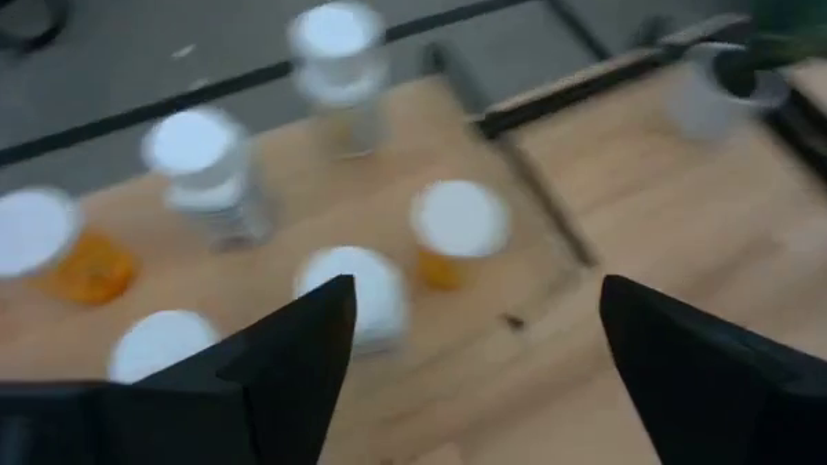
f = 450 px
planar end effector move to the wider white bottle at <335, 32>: left: 7.2 cm / up: 7.0 cm
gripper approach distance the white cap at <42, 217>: 10.3 cm
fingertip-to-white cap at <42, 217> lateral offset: left: 20.4 cm
